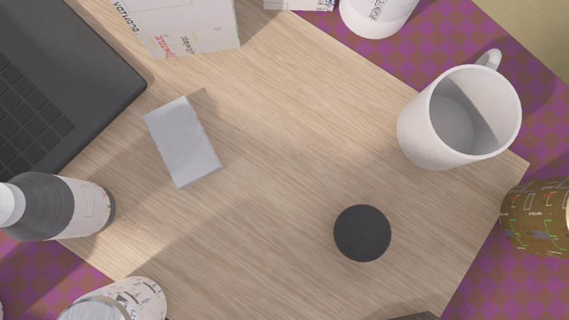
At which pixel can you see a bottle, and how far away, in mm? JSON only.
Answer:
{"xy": [53, 207], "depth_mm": 322}

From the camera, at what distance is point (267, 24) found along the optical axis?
0.464 meters

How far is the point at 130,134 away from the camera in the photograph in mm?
446

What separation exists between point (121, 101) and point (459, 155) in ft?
1.058

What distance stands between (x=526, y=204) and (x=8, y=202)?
0.414 meters

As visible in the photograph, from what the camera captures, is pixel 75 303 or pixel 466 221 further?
pixel 466 221

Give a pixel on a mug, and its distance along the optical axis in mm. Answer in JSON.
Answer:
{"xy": [461, 117], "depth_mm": 450}

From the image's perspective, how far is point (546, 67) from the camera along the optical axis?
1.525 feet

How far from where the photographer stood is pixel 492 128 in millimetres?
408

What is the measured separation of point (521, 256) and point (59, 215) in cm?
42.6

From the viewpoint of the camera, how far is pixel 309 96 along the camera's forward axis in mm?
454

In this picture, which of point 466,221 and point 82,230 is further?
point 466,221

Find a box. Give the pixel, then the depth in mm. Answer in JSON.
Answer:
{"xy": [182, 143], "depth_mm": 423}

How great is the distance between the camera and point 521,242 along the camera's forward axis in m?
0.413

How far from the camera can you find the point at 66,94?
437 millimetres

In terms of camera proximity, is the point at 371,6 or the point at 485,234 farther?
the point at 485,234

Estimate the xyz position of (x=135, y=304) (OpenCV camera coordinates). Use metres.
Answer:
(-0.118, 0.114, 0.344)

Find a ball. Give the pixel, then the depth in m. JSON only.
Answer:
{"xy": [362, 233], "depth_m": 0.384}

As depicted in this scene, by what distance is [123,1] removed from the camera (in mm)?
336

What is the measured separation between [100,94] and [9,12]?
0.427 feet

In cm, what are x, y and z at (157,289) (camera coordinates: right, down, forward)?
(-12.0, 12.2, 41.1)
